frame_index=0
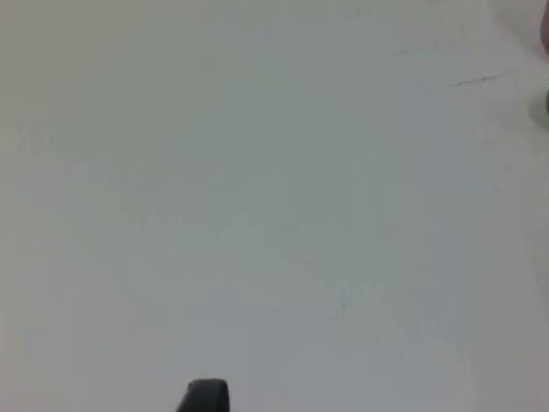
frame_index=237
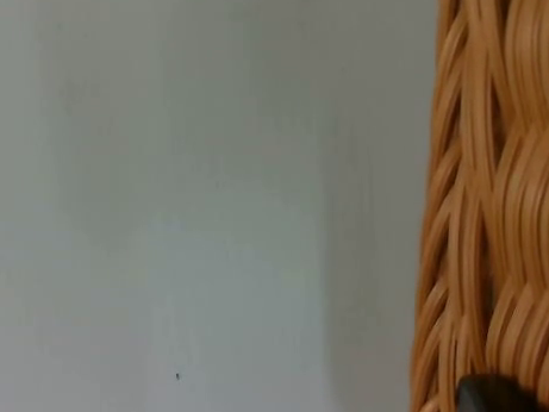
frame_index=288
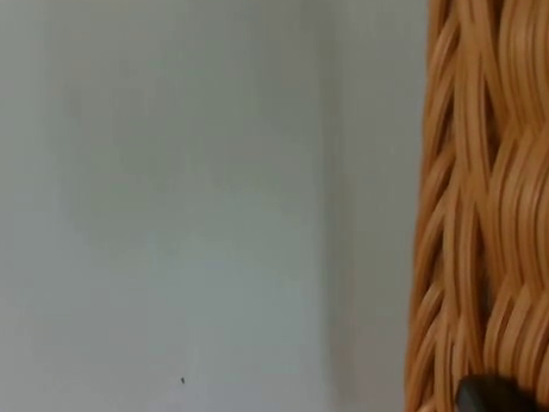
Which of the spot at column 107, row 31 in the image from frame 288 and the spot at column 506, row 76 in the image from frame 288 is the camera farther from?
spot at column 107, row 31 in the image from frame 288
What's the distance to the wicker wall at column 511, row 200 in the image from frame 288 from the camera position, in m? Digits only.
0.134
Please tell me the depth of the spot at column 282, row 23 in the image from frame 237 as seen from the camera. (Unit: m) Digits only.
0.232
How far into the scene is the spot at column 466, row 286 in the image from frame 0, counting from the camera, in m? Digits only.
0.491
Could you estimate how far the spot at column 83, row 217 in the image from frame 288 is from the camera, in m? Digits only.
0.209
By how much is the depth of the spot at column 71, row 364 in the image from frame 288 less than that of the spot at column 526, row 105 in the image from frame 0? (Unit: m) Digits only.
0.406
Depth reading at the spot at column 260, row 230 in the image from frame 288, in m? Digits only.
0.236
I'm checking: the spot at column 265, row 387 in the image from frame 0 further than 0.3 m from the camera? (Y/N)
Y
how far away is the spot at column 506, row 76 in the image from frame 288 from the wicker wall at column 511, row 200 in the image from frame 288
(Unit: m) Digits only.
0.023
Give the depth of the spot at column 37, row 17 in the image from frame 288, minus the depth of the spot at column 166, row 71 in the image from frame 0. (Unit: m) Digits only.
-0.474
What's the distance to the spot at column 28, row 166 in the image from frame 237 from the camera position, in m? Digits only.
0.200
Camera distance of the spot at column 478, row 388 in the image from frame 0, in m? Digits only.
0.439
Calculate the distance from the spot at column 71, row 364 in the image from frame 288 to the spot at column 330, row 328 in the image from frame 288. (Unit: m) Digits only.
0.089
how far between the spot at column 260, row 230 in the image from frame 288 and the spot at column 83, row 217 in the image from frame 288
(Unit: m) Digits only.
0.057
